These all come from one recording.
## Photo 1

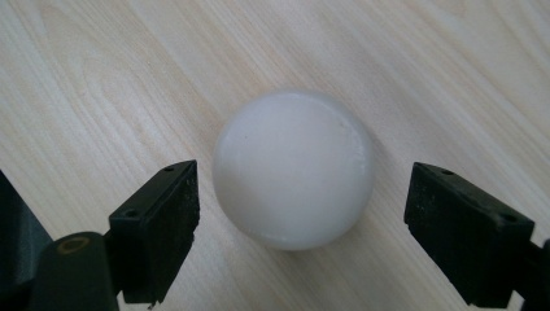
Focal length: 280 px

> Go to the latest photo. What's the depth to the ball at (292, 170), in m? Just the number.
0.108
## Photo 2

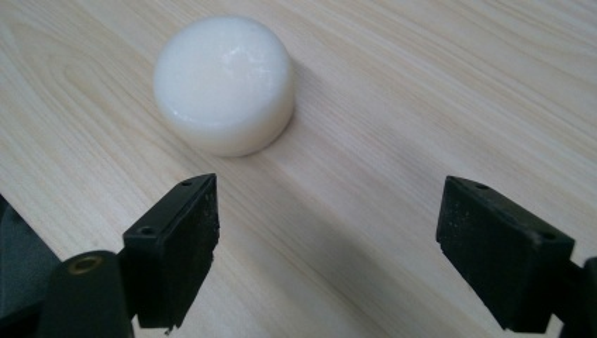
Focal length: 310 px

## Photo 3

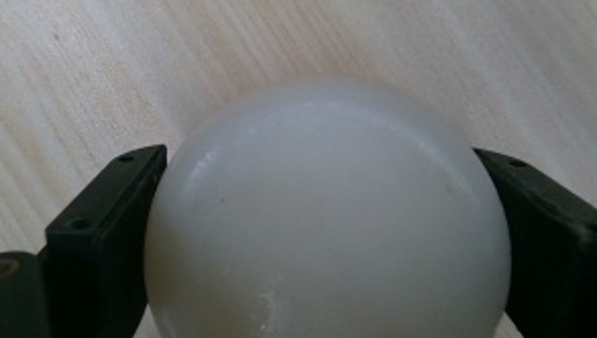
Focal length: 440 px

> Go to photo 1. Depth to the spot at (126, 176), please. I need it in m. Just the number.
0.145
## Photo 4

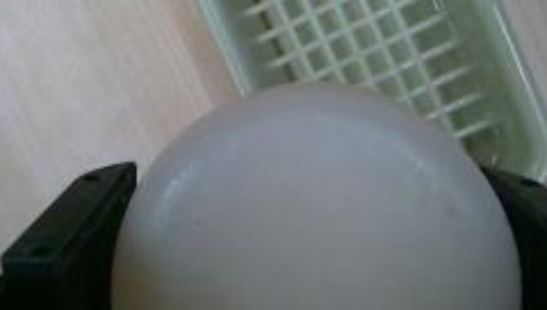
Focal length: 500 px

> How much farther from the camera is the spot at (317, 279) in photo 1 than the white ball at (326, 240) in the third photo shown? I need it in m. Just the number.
0.068
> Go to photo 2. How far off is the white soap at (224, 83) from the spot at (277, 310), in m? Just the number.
0.107
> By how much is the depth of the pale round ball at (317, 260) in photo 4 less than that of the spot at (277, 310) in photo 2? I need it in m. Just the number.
0.071
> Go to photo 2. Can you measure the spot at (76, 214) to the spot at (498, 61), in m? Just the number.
0.245
